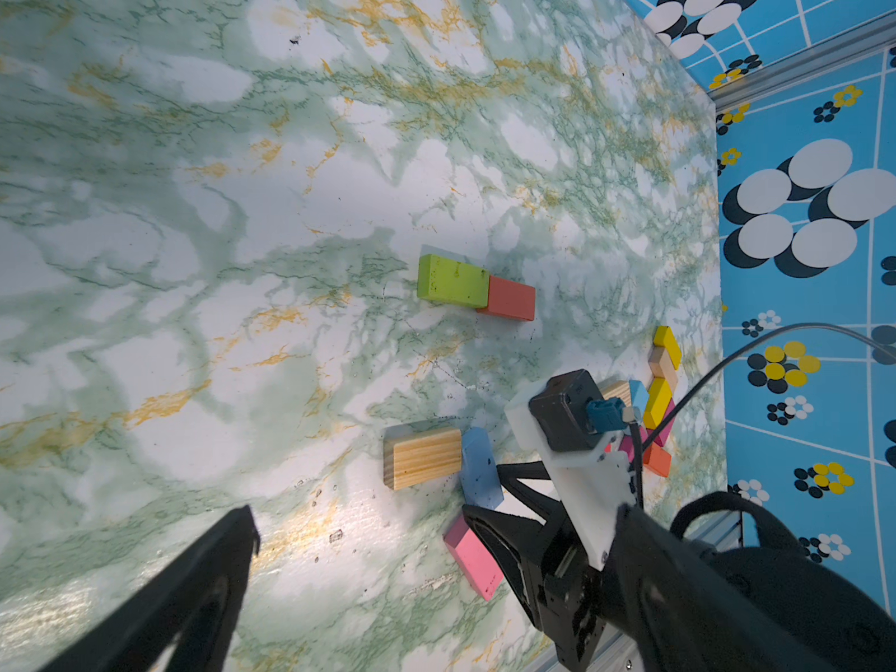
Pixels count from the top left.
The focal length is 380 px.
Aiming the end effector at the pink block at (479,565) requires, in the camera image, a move down.
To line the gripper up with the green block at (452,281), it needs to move two centimetres right.
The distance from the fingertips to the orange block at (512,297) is twenty-five centimetres.
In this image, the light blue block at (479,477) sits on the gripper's right.
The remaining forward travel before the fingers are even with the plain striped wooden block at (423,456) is thirteen centimetres.
